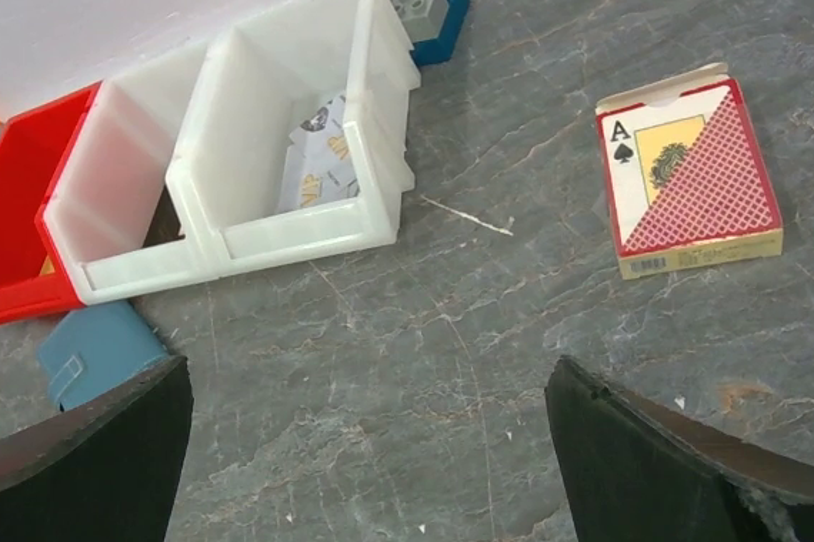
[request] Should someone behind the camera, looking the same way, grab the playing-card box at (x=690, y=174) with their right or left hand to avoid reaching across their body? Answer in JSON.
[reply] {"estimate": "right"}
[request] Taking the dark-blue toy brick at (x=441, y=47) as zero, is the gripper's sideways error toward the camera's right or left? Answer in JSON.
[reply] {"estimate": "left"}
[request] With the picture turned half a revolution, where would the gripper lie relative to the dark-blue toy brick at (x=441, y=47), right or left? Answer in JSON.
[reply] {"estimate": "right"}
